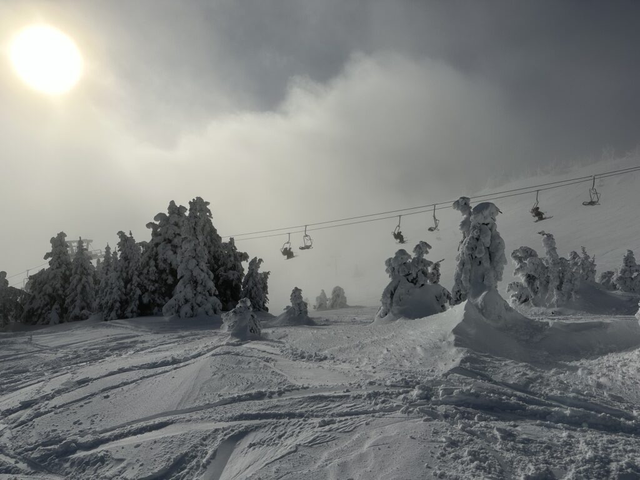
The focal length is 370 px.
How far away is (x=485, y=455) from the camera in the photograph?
17.6 ft

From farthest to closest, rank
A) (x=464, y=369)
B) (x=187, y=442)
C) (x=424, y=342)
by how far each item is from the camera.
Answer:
1. (x=424, y=342)
2. (x=464, y=369)
3. (x=187, y=442)

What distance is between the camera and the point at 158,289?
33656mm

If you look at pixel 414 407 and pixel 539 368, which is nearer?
pixel 414 407

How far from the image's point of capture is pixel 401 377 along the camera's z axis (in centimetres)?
887

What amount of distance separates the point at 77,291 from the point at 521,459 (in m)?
41.2

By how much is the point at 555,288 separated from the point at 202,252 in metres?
32.3

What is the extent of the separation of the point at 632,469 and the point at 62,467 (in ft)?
29.3

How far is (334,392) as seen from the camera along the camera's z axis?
8289 mm

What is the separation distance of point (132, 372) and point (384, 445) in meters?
9.45

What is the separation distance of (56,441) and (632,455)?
10039mm

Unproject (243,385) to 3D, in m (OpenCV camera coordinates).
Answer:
(-1.92, 3.64, 9.26)

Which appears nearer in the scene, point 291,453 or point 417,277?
point 291,453

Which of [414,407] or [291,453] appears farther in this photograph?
[414,407]

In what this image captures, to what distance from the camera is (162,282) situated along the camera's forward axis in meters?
33.8

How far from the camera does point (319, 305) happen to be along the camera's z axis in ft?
228

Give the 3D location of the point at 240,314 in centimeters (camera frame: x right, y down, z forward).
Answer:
(-384, 357, 1780)

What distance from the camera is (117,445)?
22.6ft

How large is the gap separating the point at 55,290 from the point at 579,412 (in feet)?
140

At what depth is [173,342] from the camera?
1800 cm

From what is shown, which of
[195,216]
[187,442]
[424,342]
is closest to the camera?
[187,442]

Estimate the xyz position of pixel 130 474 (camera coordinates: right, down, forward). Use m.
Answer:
(-3.03, 3.76, 5.93)

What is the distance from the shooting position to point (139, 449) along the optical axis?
21.8ft
